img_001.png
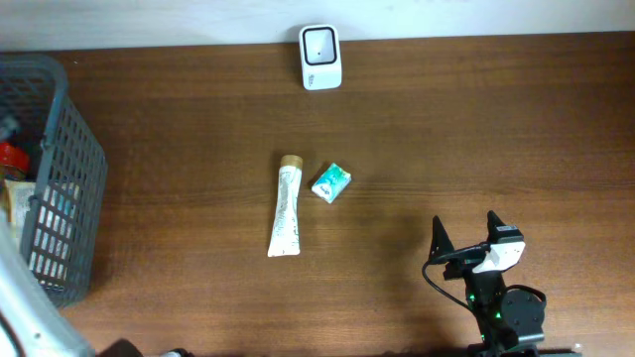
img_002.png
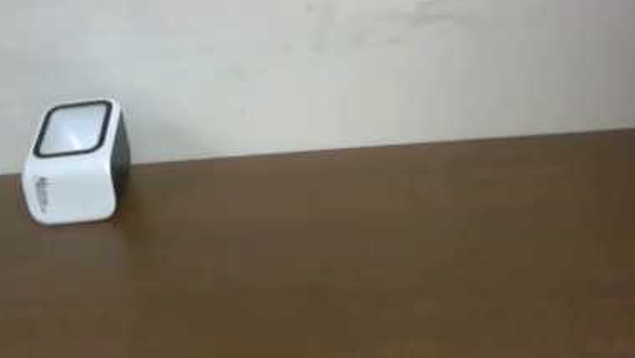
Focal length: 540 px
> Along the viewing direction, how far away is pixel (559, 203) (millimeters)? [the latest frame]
about 501 mm
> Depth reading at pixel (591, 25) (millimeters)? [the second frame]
about 595 mm
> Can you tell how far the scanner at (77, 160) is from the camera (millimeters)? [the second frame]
about 496 mm
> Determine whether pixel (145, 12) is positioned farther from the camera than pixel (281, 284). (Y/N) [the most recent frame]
Y
